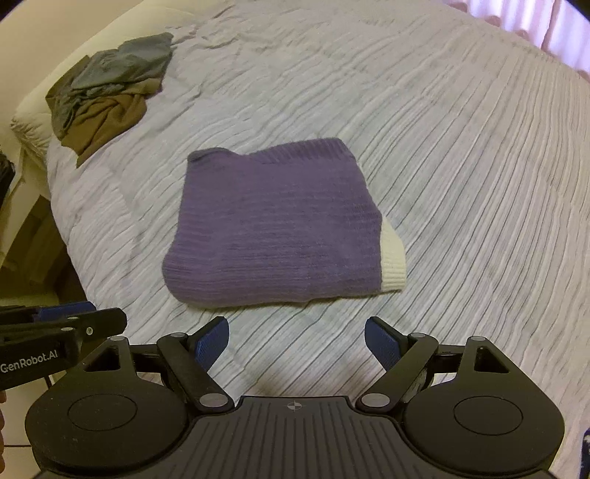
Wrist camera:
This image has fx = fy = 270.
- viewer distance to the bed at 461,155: 34.2 cm
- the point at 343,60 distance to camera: 46.7 cm
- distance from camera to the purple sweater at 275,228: 29.5 cm
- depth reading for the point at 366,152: 36.5 cm
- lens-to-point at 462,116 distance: 37.0 cm
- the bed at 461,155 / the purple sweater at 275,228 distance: 30.1 cm
